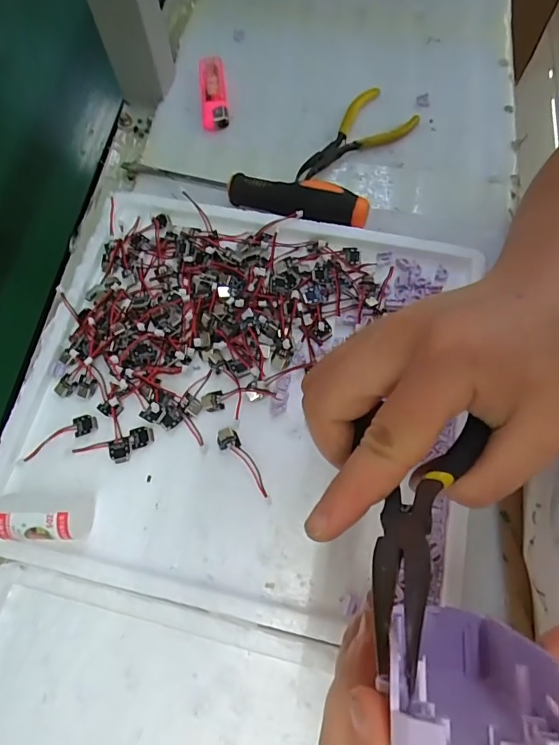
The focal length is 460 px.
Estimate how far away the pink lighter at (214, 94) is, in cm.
39.4
